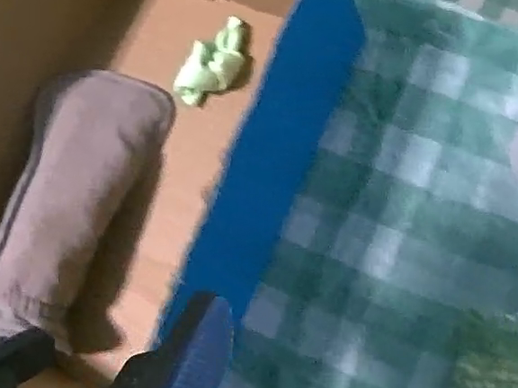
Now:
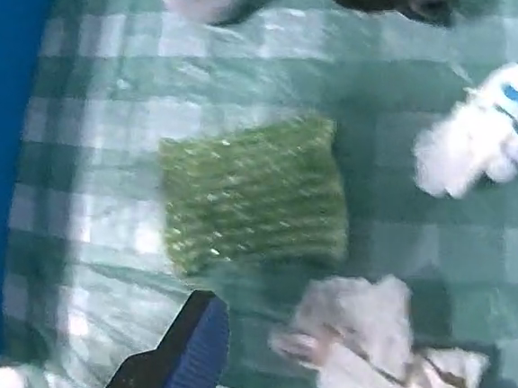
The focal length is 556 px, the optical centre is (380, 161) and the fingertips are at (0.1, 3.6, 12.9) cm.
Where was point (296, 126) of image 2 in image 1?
out of view
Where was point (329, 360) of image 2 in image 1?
out of view
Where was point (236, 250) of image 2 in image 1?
out of view
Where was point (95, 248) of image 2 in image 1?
[358, 383]
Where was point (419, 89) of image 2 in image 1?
out of view
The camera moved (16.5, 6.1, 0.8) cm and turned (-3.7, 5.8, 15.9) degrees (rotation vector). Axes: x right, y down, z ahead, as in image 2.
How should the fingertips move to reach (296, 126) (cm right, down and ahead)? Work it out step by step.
In image 1: out of view, so can't triangulate
Estimated depth ≈ 30.1 cm
Right of the camera = (x - centre x) × depth / focal length = (296 - 380) × 30.1 / 556 = -4.5 cm
Down from the camera = (y - centre y) × depth / focal length = (126 - 161) × 30.1 / 556 = -1.9 cm
From the fingertips = (right, down, depth) - fingertips = (-4.5, -1.9, 30.1) - (0.1, 3.6, 12.9) = (-4.6, -5.5, 17.2) cm
Between the fingers? no
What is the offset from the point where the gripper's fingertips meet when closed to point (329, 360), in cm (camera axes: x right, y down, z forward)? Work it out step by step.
In image 1: out of view, so can't triangulate
Estimated depth ≈ 25.4 cm
Right of the camera ≈ -2.4 cm
Down from the camera ≈ 9.6 cm
From the fingertips = (right, down, depth) - fingertips = (-2.4, 9.6, 25.4) - (0.1, 3.6, 12.9) = (-2.5, 6.0, 12.5) cm
Between the fingers? no
